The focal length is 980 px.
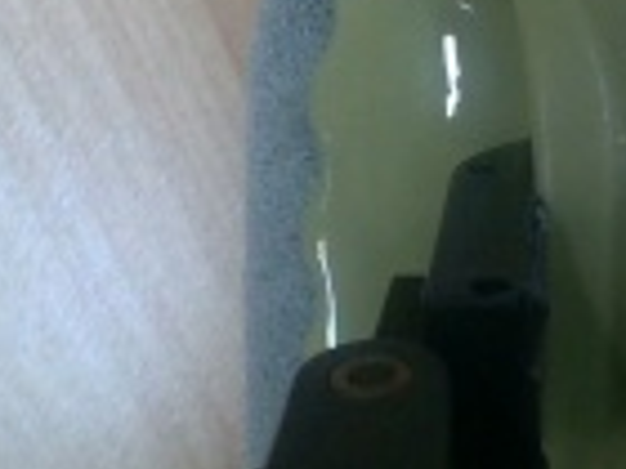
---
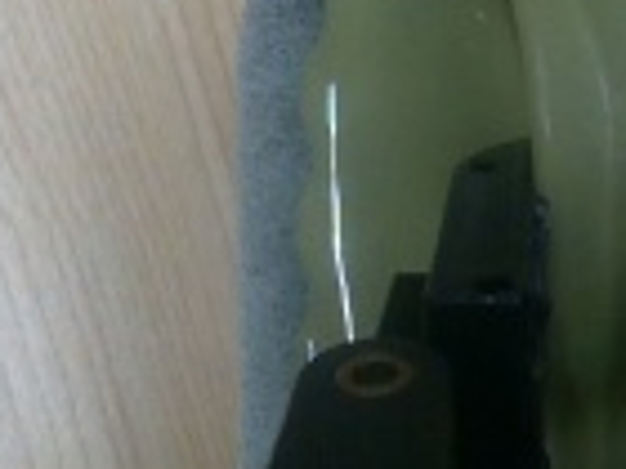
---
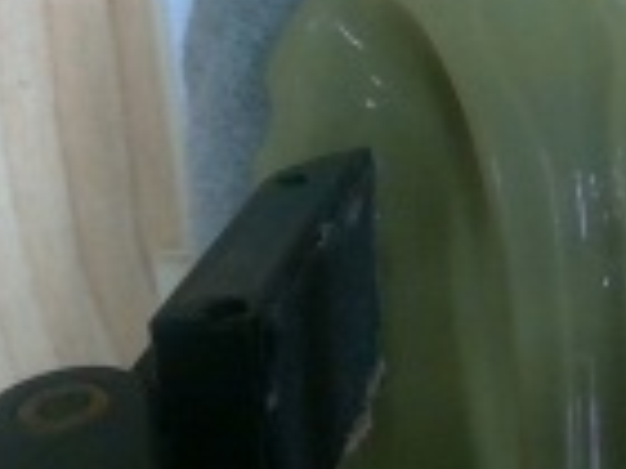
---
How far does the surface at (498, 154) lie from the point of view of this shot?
8.8 cm
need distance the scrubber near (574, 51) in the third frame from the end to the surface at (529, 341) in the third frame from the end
3.2 cm
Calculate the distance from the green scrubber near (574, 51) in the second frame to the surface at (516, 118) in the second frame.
1.2 cm
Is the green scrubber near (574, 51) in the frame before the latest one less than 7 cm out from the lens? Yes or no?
No
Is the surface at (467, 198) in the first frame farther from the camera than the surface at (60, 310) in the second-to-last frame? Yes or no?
No
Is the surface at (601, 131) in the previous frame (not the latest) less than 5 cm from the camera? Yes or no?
No
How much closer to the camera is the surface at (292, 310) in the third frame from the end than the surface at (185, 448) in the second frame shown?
4.7 cm
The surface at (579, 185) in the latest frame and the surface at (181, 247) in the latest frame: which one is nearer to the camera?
The surface at (579, 185) in the latest frame
